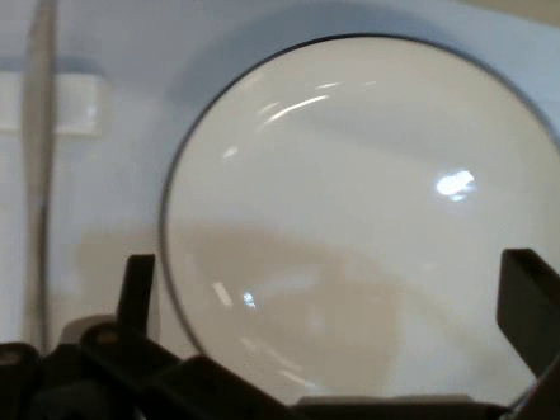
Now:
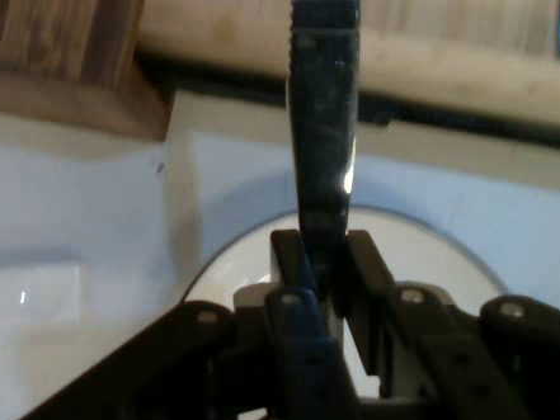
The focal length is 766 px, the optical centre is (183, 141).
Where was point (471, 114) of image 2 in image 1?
out of view
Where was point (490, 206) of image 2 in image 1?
[546, 58]
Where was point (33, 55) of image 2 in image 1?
out of view
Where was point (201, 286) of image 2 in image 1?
[218, 108]
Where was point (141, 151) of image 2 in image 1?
out of view
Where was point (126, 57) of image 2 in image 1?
out of view
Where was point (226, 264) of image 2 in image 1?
[247, 88]
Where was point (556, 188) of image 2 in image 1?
out of view
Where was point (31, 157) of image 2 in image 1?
out of view
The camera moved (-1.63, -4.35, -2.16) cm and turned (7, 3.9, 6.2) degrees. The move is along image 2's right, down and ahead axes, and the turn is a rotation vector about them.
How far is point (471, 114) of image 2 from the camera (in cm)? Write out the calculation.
Match in image 1: out of view, so can't triangulate
Depth by eye ≈ 33.4 cm
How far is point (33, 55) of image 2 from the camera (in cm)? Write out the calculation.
Match in image 1: out of view, so can't triangulate
Depth by eye ≈ 29.4 cm
